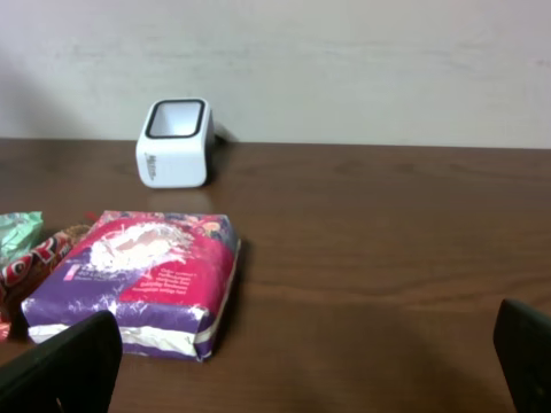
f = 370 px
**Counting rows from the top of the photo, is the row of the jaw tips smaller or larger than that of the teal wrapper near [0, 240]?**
larger

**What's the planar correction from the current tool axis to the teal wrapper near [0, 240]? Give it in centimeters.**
28.5 centimeters to the left, then 10.4 centimeters down

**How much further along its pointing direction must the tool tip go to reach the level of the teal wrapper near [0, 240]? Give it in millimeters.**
230 millimeters

